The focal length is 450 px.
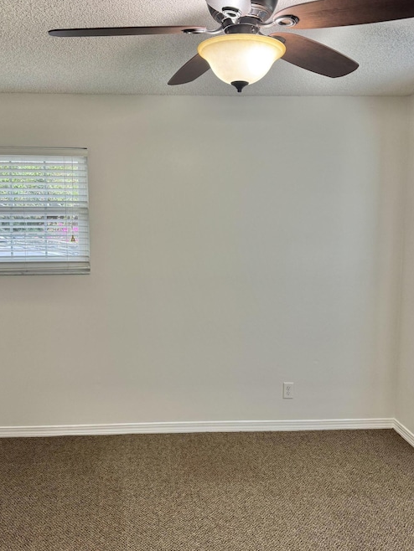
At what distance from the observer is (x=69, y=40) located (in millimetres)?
2077

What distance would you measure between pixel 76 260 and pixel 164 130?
1.13 metres

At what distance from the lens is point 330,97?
3.24 meters

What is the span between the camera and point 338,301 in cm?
344

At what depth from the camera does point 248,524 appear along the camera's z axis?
94.3 inches

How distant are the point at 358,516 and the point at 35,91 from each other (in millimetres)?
3276

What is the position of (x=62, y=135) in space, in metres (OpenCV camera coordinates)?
(-1.03, -1.00, 3.09)

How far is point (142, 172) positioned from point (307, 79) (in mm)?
1267

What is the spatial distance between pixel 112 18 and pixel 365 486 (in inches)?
113

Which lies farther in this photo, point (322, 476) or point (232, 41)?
point (322, 476)

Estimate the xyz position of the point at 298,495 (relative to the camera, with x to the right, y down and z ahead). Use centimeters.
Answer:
(53, 127, 267)

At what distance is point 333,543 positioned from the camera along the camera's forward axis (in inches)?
90.1

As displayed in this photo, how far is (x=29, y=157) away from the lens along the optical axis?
3.04 m

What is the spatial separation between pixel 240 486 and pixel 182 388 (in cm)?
87

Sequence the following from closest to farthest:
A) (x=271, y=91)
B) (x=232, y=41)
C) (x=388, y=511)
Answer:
(x=232, y=41) < (x=388, y=511) < (x=271, y=91)

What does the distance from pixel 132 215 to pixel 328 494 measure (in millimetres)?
2174

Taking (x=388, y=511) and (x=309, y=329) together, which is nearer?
(x=388, y=511)

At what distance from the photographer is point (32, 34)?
2.01m

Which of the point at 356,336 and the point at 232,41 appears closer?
the point at 232,41

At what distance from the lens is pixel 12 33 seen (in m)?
1.99

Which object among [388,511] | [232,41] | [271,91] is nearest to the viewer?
[232,41]

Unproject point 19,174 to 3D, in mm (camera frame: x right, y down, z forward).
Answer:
(-1320, -711, 3047)

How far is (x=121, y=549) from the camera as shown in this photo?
85.8 inches
